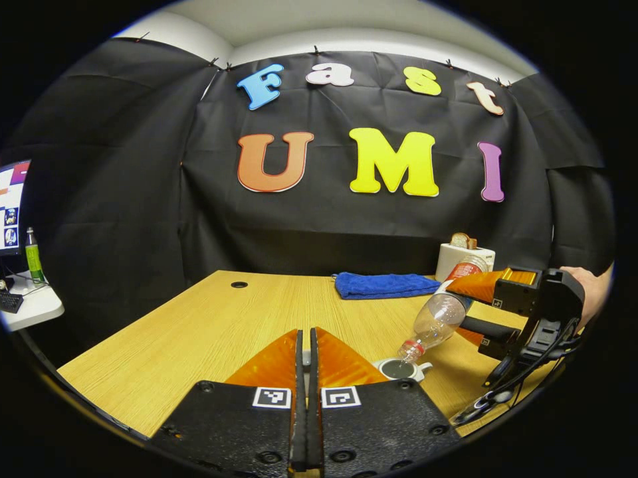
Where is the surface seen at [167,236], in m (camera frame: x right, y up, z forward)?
(-0.624, 0.019, 0.718)

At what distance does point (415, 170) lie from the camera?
2.351ft

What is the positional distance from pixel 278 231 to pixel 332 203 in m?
0.231

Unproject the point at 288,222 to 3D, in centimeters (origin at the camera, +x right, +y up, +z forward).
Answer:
(-11.3, 6.8, 76.8)

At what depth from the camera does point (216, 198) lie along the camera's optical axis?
0.778 meters

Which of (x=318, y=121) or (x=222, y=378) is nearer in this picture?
(x=222, y=378)

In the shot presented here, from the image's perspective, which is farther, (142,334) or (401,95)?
(401,95)

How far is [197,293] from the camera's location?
517 millimetres

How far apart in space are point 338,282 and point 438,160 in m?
0.661

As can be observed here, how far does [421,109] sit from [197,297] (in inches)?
45.72

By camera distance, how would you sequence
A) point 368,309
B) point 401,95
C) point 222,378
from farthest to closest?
1. point 401,95
2. point 368,309
3. point 222,378

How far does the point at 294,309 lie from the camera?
1.573 ft

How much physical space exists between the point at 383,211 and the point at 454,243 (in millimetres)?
298

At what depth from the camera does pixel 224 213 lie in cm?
78.0

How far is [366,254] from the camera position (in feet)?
2.501

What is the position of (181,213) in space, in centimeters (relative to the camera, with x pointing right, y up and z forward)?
(-59.7, 13.1, 77.7)

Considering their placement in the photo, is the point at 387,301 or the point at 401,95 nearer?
the point at 387,301

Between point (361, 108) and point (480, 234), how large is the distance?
773 mm

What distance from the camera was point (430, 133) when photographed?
69.2 cm

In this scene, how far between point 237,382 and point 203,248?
2.863ft

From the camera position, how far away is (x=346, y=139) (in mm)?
742

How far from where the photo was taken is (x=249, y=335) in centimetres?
34.3

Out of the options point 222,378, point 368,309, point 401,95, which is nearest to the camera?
point 222,378
